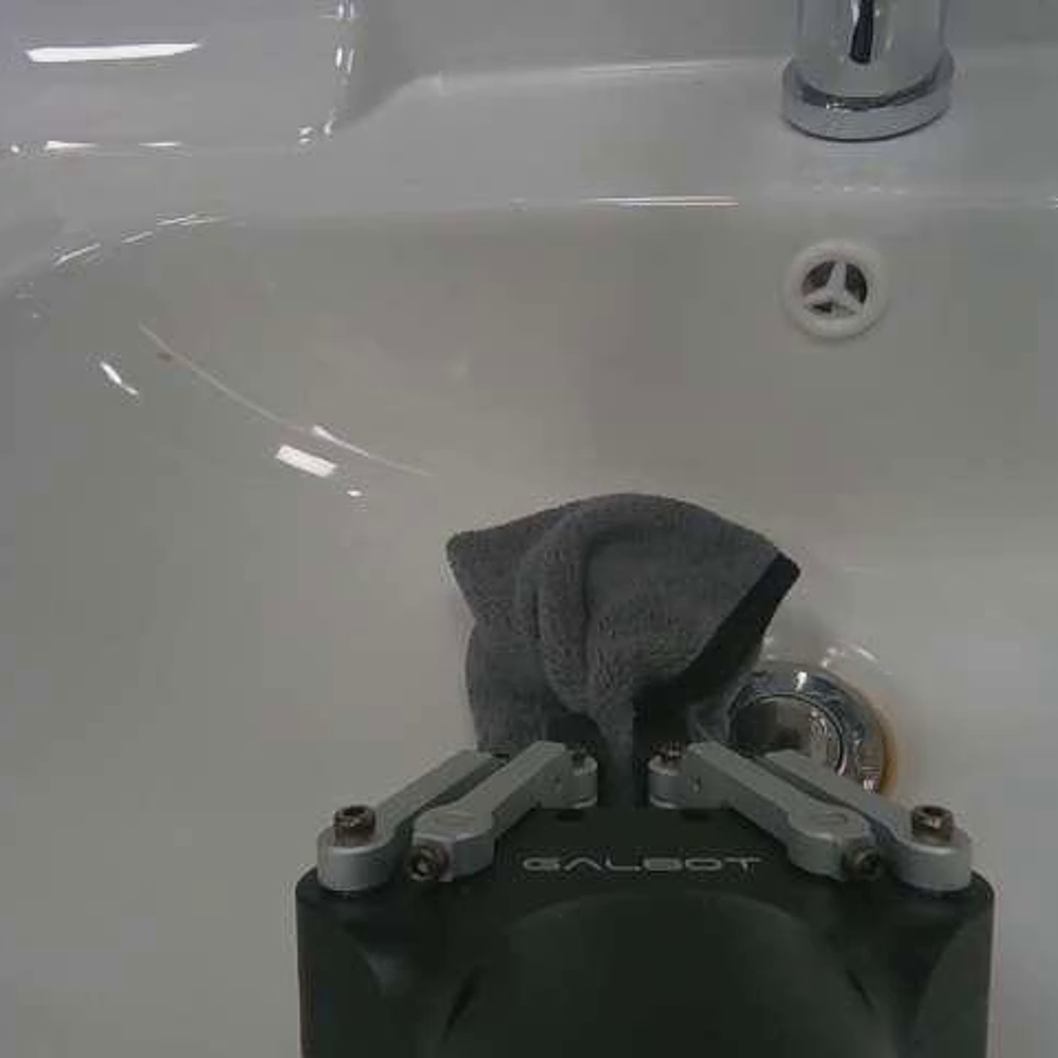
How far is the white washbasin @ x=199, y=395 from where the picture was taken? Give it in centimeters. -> About 30.3 centimeters.
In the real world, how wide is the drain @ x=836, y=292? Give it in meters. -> Looks like 0.027 meters.
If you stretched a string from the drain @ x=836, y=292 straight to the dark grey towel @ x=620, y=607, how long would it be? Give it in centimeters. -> About 11.6 centimeters.
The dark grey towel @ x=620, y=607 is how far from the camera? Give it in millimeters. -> About 188 millimeters.
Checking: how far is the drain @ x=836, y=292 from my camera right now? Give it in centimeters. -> Around 23.8 centimeters.
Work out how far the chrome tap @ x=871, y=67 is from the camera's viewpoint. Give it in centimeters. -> It's about 23.7 centimeters away.
